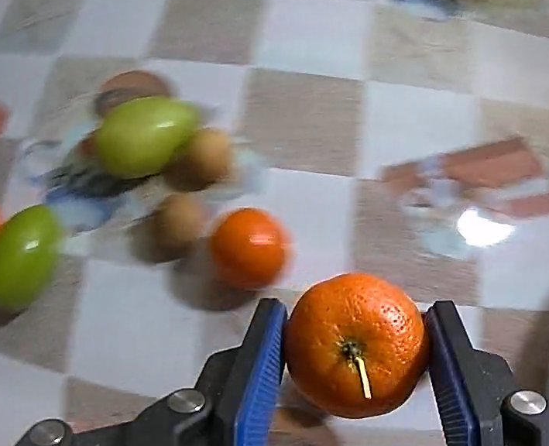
Q: What depth does the camera see the spot at pixel x=78, y=111 at? Use meters.
A: approx. 0.268 m
Q: What's the length of the vector from the spot at pixel x=18, y=46 to the spot at pixel x=31, y=360? Use meters.
A: approx. 0.210 m
Q: The spot at pixel x=31, y=360: more than 0.1 m from the lens or not? Reply YES or NO.
A: YES
Q: Distance of the spot at pixel x=511, y=74 from the lens? Use meters.
A: approx. 0.262 m
Q: Which one is more in the foreground, the spot at pixel x=18, y=46 or the spot at pixel x=162, y=384?
A: the spot at pixel x=162, y=384
Q: Distance, the spot at pixel x=162, y=384 to the spot at pixel x=125, y=36? Use meters.
A: approx. 0.211 m
